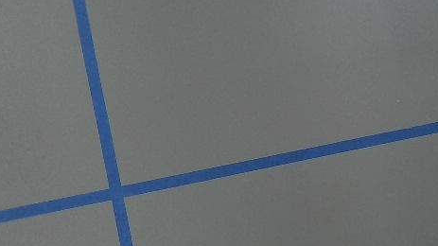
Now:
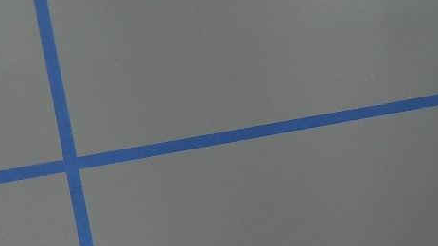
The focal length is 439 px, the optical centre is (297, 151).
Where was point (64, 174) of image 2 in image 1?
[110, 202]
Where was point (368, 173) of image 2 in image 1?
[397, 195]
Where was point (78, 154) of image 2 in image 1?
[122, 183]
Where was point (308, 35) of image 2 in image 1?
[336, 64]
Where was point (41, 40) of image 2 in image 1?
[87, 77]
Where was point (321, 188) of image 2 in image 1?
[352, 210]
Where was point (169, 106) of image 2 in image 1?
[207, 135]
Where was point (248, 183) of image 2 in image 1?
[282, 206]
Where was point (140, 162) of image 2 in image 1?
[180, 189]
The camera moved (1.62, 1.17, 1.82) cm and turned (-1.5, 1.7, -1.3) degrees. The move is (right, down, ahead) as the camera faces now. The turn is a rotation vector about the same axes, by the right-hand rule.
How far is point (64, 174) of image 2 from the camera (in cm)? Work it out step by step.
In image 1: (110, 202)
Lens distortion: small
With the camera's turn undone = (110, 202) rotated by (1.5, -1.7, 1.3) degrees = (94, 187)
Shift in x = 94 - 64 = 30 px
Pixels from centre = 94 - 297 = -203 px
Depth = (focal length · move right - pixels from centre · move ahead) / shift = (439 · 1.62 - (-203) · 1.82) / 30 = (711.18 - (-369.46)) / 30 = 1080.64 / 30 = 36.0 cm
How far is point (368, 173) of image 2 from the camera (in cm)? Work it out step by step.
In image 1: (397, 195)
Lens distortion: small
With the camera's turn undone = (397, 195) rotated by (1.5, -1.7, 1.3) degrees = (382, 185)
Shift in x = 382 - 368 = 14 px
Pixels from centre = 382 - 297 = 85 px
Depth = (focal length · move right - pixels from centre · move ahead) / shift = (439 · 1.62 - 85 · 1.82) / 14 = (711.18 - 154.7) / 14 = 556.48 / 14 = 39.7 cm
